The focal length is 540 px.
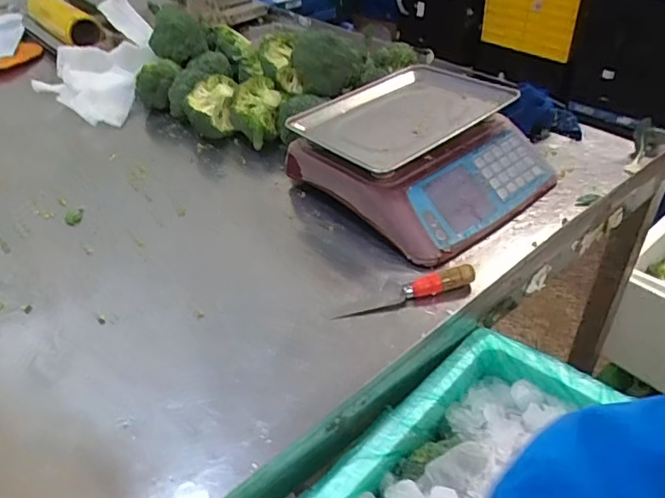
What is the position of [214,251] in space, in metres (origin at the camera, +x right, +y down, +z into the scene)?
(-0.176, 0.004, 0.807)

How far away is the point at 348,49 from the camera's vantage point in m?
1.063

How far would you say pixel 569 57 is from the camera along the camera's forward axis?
191.8 cm

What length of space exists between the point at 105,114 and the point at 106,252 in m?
0.433

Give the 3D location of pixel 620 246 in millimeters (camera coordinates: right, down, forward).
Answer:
(536, -4, 1005)

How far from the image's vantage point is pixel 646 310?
109.4 cm

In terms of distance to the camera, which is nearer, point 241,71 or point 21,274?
point 21,274

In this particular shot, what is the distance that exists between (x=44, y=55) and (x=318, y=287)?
1216 mm

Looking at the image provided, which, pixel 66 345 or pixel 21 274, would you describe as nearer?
pixel 66 345

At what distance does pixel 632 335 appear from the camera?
117.2cm

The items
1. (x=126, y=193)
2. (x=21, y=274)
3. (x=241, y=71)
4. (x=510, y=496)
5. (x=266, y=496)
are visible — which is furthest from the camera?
(x=241, y=71)

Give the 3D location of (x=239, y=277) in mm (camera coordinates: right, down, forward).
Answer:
(-131, 40, 758)

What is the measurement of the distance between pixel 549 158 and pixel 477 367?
46.7cm

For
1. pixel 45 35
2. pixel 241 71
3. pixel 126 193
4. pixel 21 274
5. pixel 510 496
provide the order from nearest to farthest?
pixel 510 496 < pixel 21 274 < pixel 126 193 < pixel 241 71 < pixel 45 35

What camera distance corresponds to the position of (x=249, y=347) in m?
0.662

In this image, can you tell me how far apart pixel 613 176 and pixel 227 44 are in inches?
33.18

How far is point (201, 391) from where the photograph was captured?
0.618m

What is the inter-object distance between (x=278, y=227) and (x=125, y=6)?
0.715 meters

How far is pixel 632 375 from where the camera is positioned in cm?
120.6

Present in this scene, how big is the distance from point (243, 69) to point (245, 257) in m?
0.515

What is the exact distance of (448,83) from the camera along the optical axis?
0.988 metres

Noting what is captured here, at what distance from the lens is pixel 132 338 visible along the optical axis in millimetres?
684

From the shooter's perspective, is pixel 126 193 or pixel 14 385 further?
pixel 126 193
